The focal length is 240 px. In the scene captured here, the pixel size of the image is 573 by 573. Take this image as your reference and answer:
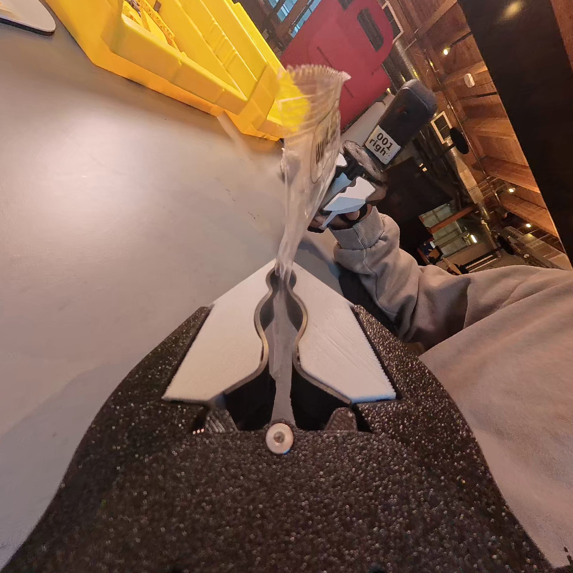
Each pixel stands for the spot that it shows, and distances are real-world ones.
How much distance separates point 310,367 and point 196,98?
0.375 m

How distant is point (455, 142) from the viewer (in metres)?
3.270

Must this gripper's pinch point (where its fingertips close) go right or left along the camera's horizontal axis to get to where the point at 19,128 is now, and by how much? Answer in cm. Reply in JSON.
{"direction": "left", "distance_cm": 15.4}

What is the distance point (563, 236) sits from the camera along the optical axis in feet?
11.657

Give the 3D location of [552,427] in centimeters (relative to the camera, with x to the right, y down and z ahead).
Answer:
(23.6, 12.5, 21.4)

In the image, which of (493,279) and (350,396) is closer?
(350,396)

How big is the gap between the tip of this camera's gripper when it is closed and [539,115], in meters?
4.550

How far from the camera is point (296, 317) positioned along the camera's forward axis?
0.104 meters

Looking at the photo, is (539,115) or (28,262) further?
(539,115)

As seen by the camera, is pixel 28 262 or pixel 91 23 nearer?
pixel 28 262

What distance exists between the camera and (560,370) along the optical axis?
241 millimetres

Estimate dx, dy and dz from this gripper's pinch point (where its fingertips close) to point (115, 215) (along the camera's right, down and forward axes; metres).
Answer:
(-0.112, -0.032, 0.004)

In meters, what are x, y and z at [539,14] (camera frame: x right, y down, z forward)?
(2.572, -2.766, 2.447)

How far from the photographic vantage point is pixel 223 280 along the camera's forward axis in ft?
0.667

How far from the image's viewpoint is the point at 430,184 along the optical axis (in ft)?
3.773

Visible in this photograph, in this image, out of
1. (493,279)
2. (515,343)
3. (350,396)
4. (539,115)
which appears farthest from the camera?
(539,115)

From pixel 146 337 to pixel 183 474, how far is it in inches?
4.10

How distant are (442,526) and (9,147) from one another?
22.8 centimetres

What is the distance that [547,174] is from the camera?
3186 mm

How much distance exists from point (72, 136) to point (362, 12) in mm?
1010

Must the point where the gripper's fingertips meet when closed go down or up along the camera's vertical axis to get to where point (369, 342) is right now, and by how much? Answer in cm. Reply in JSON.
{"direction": "down", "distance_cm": 3.3}

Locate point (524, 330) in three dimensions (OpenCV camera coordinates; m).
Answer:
(0.287, 0.053, 0.289)

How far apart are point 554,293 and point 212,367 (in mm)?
428

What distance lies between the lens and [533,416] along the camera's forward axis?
0.742ft

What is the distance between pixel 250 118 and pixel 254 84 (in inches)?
2.39

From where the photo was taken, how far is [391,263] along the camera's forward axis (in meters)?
0.421

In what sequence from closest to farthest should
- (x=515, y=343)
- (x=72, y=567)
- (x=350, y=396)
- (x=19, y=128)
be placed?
(x=72, y=567) → (x=350, y=396) → (x=19, y=128) → (x=515, y=343)
